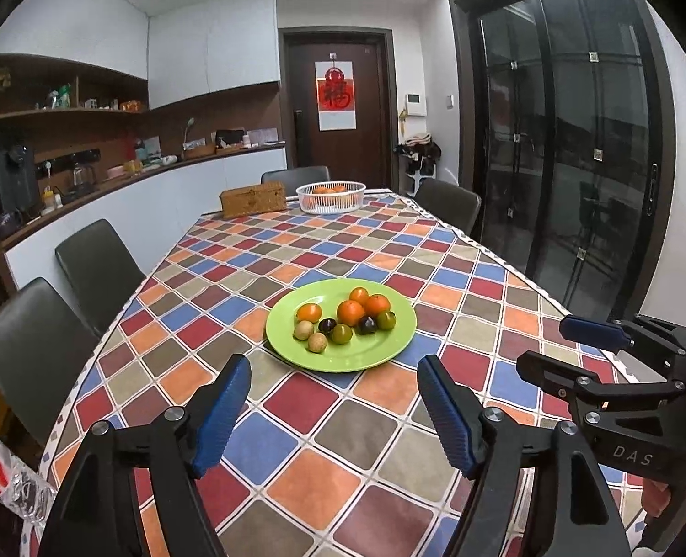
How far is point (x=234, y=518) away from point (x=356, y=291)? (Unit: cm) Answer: 35.6 cm
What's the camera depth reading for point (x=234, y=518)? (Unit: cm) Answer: 16.9 cm
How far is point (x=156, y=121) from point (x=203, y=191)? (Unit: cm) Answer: 84.2 cm
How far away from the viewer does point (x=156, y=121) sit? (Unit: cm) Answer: 167.6 cm
